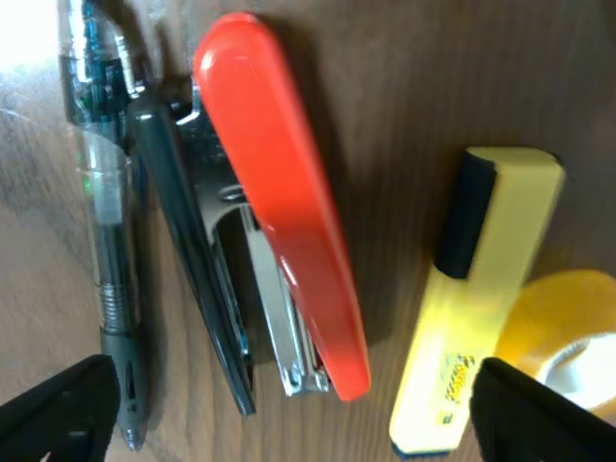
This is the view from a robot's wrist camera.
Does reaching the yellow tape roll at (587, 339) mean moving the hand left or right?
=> right
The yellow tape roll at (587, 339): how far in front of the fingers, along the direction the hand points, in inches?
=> 1.1 in
